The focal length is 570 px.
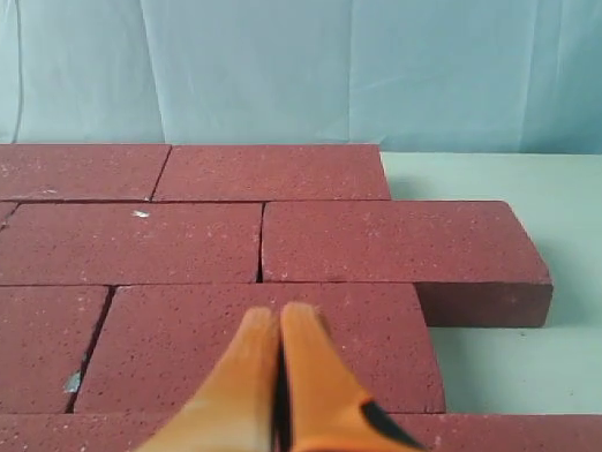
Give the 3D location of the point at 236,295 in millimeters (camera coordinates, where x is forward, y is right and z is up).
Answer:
(450, -51, -55)

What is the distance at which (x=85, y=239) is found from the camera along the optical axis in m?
0.51

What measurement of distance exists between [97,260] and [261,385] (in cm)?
43.4

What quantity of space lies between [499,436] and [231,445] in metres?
0.33

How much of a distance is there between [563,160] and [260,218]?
0.42 metres

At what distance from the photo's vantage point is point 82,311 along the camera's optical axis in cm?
43.7

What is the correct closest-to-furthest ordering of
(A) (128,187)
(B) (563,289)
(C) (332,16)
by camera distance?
(B) (563,289) < (A) (128,187) < (C) (332,16)

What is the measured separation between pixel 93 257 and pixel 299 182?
8.44 inches

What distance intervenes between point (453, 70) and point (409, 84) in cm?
5.4

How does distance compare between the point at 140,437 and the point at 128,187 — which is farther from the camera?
the point at 128,187

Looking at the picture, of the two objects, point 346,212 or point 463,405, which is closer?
point 463,405

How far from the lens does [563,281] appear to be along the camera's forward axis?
0.54 meters

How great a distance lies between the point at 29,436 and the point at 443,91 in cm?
58.0

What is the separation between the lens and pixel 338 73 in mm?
705

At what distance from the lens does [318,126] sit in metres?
0.75

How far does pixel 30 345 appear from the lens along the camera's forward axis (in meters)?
0.41

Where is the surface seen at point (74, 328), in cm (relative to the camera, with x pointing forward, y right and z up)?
(42.4, -16.8, -7.5)

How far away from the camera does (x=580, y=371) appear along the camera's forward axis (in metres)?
0.46

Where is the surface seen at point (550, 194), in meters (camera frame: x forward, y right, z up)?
(0.665, 0.287, 0.037)

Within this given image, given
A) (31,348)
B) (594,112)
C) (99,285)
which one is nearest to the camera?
(31,348)

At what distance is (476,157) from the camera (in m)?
0.74

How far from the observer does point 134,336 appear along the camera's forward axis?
1.362 feet

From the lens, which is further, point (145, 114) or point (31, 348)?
point (145, 114)
